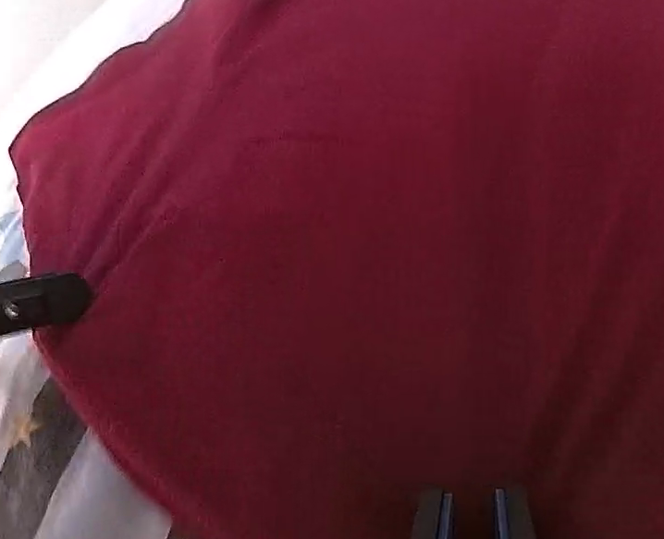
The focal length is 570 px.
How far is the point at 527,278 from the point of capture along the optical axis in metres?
0.13

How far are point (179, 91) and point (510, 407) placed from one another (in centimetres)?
23.1

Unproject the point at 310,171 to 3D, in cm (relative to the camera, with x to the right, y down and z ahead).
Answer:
(-0.8, -3.2, 18.5)

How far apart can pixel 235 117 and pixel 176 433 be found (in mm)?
132

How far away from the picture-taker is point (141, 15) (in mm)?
471

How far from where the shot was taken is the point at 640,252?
4.73 inches

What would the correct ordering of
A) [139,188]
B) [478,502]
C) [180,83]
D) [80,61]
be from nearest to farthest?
[478,502] → [139,188] → [180,83] → [80,61]

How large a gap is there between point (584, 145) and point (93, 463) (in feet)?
0.57

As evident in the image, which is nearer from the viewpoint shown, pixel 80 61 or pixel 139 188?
pixel 139 188

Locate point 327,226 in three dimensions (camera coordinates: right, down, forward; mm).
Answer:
(-1, -12, 167)

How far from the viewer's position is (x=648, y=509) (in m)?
0.09

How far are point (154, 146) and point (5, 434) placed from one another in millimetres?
138

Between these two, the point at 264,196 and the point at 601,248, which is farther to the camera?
the point at 264,196

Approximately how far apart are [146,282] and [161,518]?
8.4 cm

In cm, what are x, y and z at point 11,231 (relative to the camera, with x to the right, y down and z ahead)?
(-19.8, -3.0, 30.9)

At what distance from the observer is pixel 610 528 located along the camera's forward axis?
0.306ft

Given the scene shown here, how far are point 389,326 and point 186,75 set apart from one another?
208 mm

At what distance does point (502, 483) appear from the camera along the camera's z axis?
109 millimetres

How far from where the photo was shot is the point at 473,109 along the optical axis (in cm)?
17.1

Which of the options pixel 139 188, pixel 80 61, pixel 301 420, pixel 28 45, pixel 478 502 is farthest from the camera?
pixel 28 45

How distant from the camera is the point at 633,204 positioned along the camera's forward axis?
0.418 ft

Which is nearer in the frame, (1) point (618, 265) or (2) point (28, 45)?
(1) point (618, 265)

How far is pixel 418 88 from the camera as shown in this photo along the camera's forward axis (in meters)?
0.19
